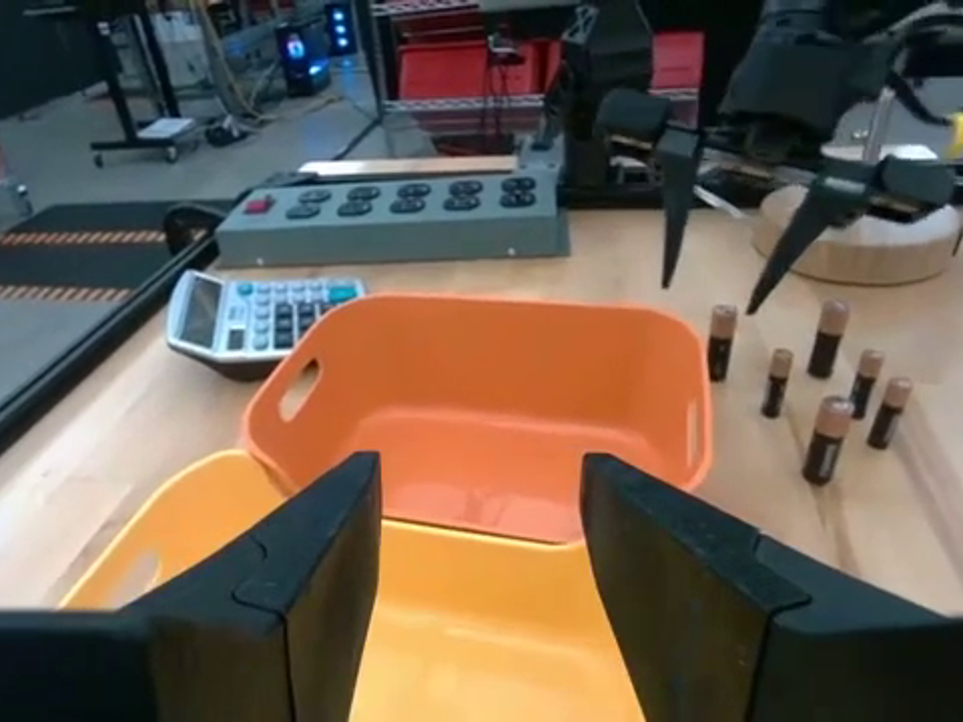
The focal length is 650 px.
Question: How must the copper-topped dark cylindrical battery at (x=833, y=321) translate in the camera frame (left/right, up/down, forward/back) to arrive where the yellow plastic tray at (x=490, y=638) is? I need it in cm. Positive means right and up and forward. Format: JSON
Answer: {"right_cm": -22.0, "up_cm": -14.7, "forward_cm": -11.2}

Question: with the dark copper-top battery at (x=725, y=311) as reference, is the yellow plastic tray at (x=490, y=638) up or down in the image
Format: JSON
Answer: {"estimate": "down"}

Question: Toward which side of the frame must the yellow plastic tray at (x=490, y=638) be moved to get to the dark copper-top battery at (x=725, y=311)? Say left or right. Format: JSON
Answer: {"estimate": "right"}

